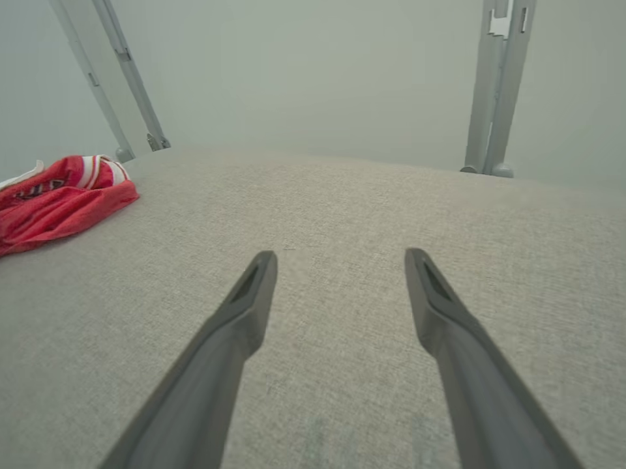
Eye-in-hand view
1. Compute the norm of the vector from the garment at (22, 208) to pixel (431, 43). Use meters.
around 0.626m
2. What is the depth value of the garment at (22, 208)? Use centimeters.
around 33.5cm
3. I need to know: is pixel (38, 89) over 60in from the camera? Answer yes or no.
no
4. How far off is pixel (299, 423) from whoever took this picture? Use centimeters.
around 16.0cm
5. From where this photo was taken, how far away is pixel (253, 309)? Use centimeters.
around 8.5cm
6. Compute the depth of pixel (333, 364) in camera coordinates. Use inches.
around 7.1in
